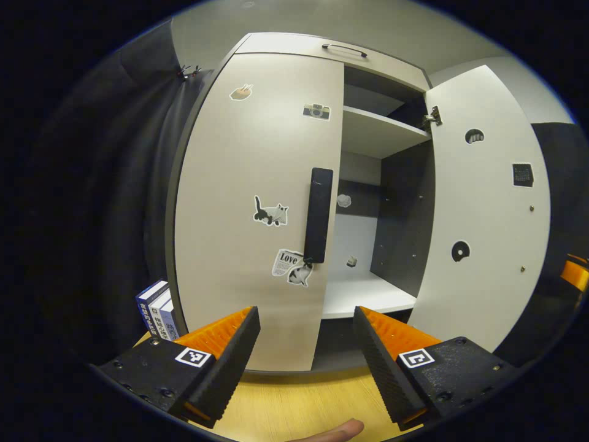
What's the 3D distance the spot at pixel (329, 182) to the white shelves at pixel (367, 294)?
roughly 32.4 cm
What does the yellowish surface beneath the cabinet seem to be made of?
Wood or wood-look laminate.
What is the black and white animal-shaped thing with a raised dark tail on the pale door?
It is a cat sticker.
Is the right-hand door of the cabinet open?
Yes, it's open.
